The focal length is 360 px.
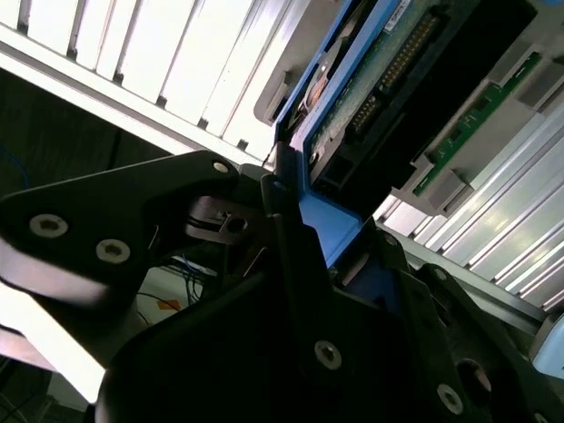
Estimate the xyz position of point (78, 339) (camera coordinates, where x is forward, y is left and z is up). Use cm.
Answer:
(6.3, 3.6, -2.3)

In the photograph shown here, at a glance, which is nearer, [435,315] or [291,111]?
[435,315]

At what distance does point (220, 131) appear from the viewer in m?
0.324

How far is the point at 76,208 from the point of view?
0.241 feet

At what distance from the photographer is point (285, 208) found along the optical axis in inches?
4.19

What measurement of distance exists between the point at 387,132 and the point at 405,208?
26.1 cm

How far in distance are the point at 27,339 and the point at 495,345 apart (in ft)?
0.378

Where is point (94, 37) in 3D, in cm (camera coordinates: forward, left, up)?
(28.6, 15.2, 14.0)

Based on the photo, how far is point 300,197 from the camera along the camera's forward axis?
0.123 m

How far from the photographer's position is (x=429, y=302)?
0.309ft

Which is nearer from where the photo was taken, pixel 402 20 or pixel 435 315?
pixel 435 315

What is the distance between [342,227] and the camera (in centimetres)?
12.7

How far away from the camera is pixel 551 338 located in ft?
1.282

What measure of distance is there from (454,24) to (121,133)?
4.116 ft

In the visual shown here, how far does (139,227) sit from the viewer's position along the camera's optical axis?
0.076 m

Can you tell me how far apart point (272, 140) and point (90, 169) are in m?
1.163

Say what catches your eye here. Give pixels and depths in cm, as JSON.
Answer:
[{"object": "disk", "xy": [375, 83], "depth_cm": 10.9}]

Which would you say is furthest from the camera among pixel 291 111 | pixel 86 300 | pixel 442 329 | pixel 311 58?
pixel 311 58
